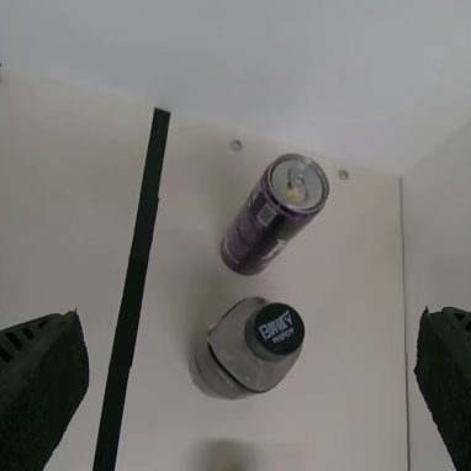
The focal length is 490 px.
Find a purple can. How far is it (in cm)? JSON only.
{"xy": [292, 189], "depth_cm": 39.4}
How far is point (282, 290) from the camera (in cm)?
53.1
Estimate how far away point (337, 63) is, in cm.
47.6
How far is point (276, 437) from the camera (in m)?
0.479
